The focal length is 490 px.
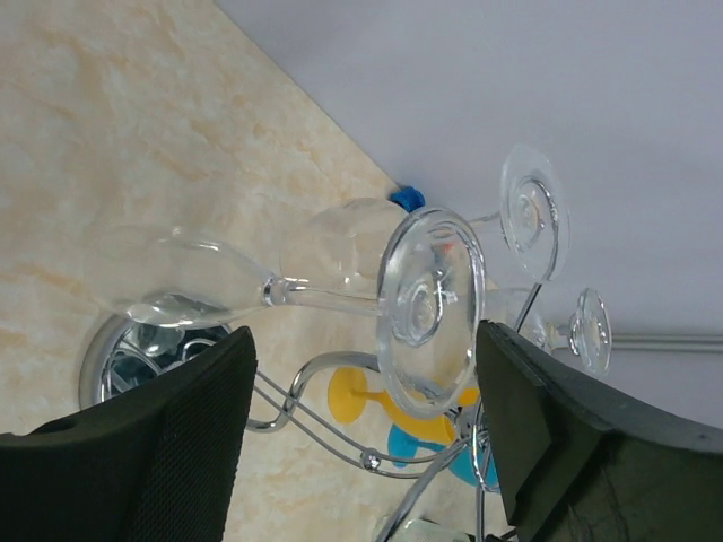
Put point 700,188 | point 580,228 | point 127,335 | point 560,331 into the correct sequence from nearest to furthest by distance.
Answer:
point 560,331 < point 127,335 < point 700,188 < point 580,228

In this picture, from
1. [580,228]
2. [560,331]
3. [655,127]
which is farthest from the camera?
[580,228]

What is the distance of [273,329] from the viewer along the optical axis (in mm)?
542

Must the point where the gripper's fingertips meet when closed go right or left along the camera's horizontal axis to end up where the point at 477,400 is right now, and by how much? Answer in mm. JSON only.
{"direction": "right", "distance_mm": 52}

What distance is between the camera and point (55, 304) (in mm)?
379

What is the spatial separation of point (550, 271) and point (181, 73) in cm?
39.9

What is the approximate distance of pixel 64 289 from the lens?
15.15 inches

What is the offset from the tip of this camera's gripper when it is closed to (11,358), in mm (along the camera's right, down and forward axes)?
(-257, 44, 206)

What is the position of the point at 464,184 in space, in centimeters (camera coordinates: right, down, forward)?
(15.0, -12.5, 70.5)

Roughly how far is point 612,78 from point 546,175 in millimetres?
318

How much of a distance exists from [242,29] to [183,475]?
0.547 metres

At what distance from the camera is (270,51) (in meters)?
0.556

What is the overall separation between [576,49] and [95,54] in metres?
0.437

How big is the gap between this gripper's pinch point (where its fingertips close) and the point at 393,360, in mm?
21

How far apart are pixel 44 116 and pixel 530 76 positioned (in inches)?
17.71

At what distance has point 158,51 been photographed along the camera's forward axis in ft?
1.503

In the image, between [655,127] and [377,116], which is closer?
[655,127]

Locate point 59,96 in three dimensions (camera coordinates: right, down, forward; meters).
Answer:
(-0.241, -0.139, 0.391)

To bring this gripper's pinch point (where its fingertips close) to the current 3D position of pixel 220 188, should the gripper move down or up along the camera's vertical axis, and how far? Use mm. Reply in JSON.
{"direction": "up", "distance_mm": 104}

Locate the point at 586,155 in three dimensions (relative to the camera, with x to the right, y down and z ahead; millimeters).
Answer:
(277, -142, 591)

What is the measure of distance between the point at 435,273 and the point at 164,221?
1.150 feet

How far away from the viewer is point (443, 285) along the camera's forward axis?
0.579 feet

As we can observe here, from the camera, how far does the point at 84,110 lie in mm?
404

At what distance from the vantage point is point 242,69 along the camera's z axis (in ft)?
1.741

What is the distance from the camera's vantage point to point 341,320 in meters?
0.623

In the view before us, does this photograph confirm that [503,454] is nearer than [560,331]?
Yes

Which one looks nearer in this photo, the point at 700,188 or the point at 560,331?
the point at 560,331
